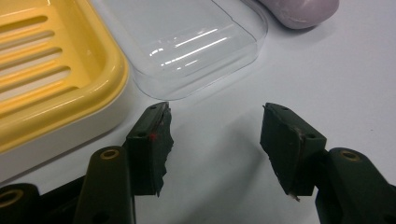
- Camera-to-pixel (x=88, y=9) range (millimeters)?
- Roughly 102 mm.
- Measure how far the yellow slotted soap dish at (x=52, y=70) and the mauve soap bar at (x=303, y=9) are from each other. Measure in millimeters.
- Roughly 167 mm.
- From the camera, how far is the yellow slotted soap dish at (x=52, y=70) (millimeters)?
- Roughly 114 mm.
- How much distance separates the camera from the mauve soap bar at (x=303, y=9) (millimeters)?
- Roughly 140 mm.
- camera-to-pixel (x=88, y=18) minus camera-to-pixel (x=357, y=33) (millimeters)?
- Roughly -70 mm.
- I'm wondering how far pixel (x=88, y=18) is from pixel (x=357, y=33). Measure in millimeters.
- Roughly 202 mm.
